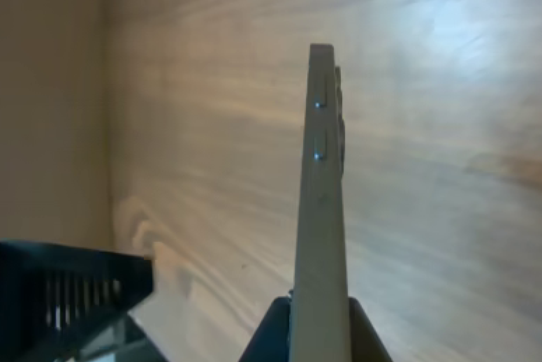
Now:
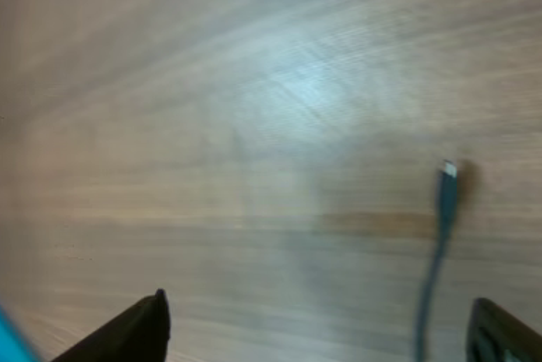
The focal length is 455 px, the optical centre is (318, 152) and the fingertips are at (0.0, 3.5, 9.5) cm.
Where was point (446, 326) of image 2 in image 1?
out of view
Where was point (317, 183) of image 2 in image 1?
[487, 118]
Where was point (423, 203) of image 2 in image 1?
out of view
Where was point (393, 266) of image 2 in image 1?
out of view
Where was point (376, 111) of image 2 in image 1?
out of view
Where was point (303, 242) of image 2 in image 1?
[454, 178]
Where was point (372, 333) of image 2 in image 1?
[516, 292]
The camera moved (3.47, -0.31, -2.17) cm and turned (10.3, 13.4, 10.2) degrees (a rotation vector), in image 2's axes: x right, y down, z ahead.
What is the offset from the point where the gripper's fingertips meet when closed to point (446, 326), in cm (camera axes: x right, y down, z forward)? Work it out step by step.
Same point in image 1: out of view, so can't triangulate
Depth ≈ 26.3 cm
Right of the camera = (x − centre x) × depth ÷ focal length = (446 − 318) × 26.3 ÷ 455 = 7.4 cm
Down from the camera = (y − centre y) × depth ÷ focal length = (326 − 152) × 26.3 ÷ 455 = 10.1 cm
From the fingertips = (right, down, depth) − fingertips = (7.4, 10.1, 26.3) − (0.0, 3.5, 9.5) = (7.4, 6.6, 16.8) cm
Between the fingers? no
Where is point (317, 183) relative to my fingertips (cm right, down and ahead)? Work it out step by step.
Same point in image 1: (487, 118)
Lens distortion: small
With the camera's turn undone = (487, 118) rotated by (-10.3, -13.4, -10.2) degrees = (373, 181)
Parallax in x = 373 − 317 = 56 px
Pixels from centre = 373 − 318 = 55 px
Depth = (focal length × move right − pixels from centre × move ahead) ÷ parallax = (455 × 3.47 − 55 × (-2.17)) ÷ 56 = (1578.85 − (-119.35)) ÷ 56 = 1698.2 ÷ 56 = 30.3 cm
Right of the camera = (x − centre x) × depth ÷ focal length = (317 − 318) × 30.3 ÷ 455 = -0.1 cm
Down from the camera = (y − centre y) × depth ÷ focal length = (183 − 152) × 30.3 ÷ 455 = 2.1 cm
From the fingertips = (right, down, depth) − fingertips = (-0.1, 2.1, 30.3) − (0.0, 3.5, 9.5) = (-0.1, -1.4, 20.8) cm
Between the fingers? no
